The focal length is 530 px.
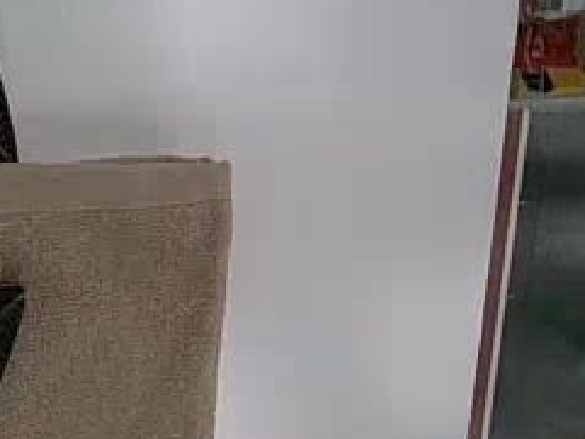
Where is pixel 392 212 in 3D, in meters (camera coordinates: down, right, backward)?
(-0.005, 0.068, -0.386)

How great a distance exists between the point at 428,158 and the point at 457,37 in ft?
0.31

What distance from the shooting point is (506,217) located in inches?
118.93

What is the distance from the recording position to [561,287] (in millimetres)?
3978

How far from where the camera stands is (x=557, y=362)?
416.1cm

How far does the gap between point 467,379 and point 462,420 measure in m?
0.04

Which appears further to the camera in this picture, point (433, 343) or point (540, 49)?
point (540, 49)

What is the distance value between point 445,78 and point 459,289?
0.598 feet

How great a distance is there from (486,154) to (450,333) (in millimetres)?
159

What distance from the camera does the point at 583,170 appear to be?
4.01m

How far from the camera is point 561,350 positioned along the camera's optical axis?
4.20 meters

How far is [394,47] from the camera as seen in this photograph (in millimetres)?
356

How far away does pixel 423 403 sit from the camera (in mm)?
464

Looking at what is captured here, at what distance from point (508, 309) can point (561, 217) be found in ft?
3.00

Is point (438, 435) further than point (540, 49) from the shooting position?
No

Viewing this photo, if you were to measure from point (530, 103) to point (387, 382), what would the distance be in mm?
1385

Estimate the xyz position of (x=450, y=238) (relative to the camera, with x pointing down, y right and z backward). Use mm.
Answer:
(16, 127, -459)

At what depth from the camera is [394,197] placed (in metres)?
0.39

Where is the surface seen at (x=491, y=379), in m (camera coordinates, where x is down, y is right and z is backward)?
(0.919, 1.118, -3.224)

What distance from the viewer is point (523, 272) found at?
3.34 metres
